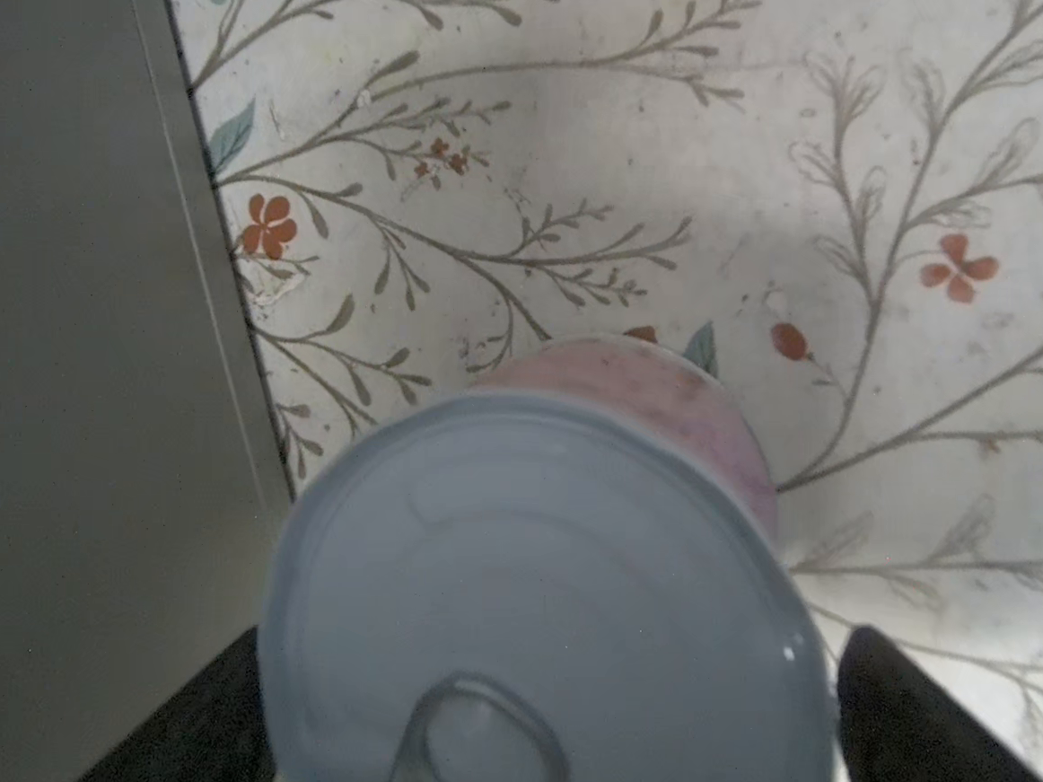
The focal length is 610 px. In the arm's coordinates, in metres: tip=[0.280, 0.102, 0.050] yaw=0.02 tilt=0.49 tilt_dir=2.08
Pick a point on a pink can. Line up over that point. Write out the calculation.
Pink can: at (546, 566)
Going straight down, the gripper lands at: (558, 662)
Gap right in the image ≈ 0.003 m
Gap up in the image ≈ 0.022 m
Image right, in the arm's axes = (cos(yaw), sin(yaw)) = (cos(0.02), sin(0.02)) = (1.000, 0.020)
Image up, in the arm's axes = (-sin(yaw), cos(yaw)) = (-0.020, 1.000)
Move = gap right · image right + gap up · image up = 0.003 · (1.000, 0.020) + 0.022 · (-0.020, 1.000) = (0.003, 0.022) m
New position = tip + move = (0.280, 0.102) + (0.003, 0.022) = (0.283, 0.124) m
Length of the move = √(0.003² + 0.022²) = 0.022 m
Already lined up (within 0.02 m)? 0.022 ≥ 0.02, so no
